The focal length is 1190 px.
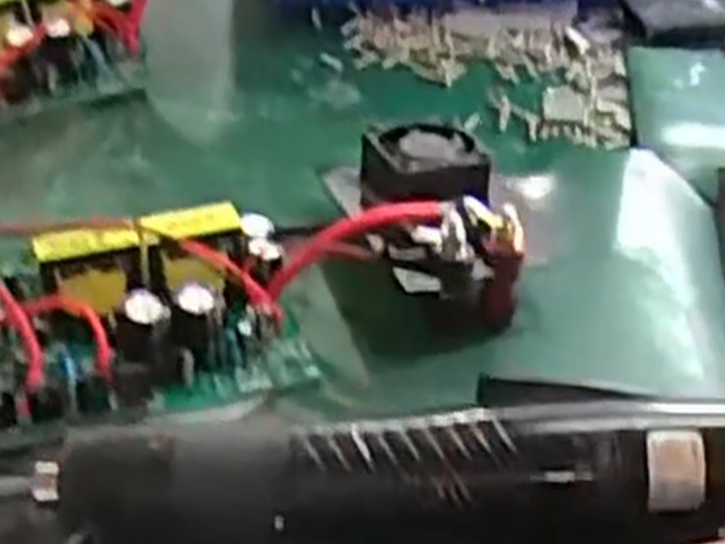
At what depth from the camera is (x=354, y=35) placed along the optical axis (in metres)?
0.58

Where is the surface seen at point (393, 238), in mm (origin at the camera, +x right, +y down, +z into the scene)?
(11, -12, 413)

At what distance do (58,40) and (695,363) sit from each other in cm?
29.6

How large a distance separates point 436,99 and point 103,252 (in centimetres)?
21.5

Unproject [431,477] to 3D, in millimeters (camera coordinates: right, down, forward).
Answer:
(19, 57, 331)

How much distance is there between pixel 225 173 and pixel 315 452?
0.597 feet

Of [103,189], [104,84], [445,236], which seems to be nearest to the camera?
[445,236]

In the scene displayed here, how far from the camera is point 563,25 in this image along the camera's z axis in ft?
1.96

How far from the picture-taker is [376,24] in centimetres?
58.7

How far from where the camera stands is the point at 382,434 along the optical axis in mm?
334

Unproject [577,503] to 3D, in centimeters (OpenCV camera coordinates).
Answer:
(6.0, 6.5, 33.2)

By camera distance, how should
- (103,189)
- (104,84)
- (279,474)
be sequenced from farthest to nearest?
(104,84)
(103,189)
(279,474)

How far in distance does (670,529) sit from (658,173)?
0.22 m

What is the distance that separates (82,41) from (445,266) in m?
0.21

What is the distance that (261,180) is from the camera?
0.48 meters

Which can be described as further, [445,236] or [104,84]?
[104,84]

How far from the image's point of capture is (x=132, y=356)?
38.0 centimetres

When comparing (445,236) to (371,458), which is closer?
(371,458)

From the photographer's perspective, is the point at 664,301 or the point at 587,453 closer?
the point at 587,453

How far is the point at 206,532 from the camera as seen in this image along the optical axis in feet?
1.07

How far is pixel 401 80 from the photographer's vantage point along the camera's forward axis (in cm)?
56.5

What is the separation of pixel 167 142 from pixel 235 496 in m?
0.22

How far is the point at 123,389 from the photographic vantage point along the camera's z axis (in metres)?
0.37
